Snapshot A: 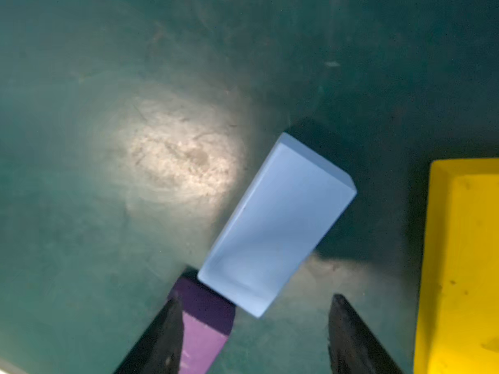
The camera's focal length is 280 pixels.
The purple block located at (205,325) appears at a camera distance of 0.110m.
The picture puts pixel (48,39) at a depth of 0.098m.
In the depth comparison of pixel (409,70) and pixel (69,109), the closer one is pixel (409,70).
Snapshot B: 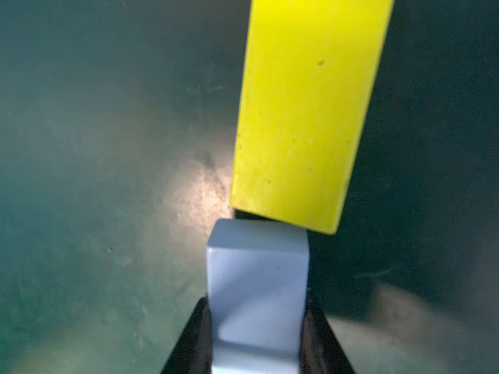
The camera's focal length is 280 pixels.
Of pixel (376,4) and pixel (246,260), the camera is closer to pixel (376,4).
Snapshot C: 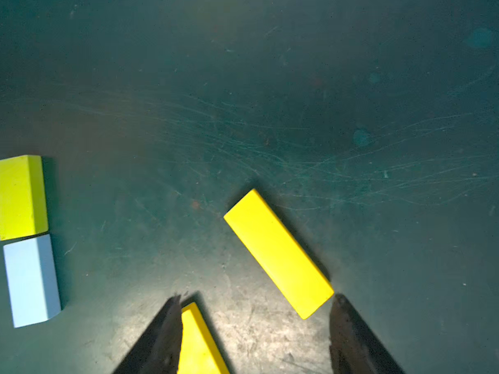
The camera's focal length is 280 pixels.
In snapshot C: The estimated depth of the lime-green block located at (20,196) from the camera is 0.222m.
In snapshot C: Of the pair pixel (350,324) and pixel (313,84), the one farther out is pixel (313,84).
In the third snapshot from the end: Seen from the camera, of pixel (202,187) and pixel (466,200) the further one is pixel (202,187).
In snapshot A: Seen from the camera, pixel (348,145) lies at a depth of 0.096m.
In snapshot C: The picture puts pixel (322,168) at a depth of 0.220m.
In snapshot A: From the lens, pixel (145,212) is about 0.117m away.
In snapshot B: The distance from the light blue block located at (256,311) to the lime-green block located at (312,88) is 0.059m.
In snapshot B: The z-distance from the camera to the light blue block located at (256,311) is 0.082m.
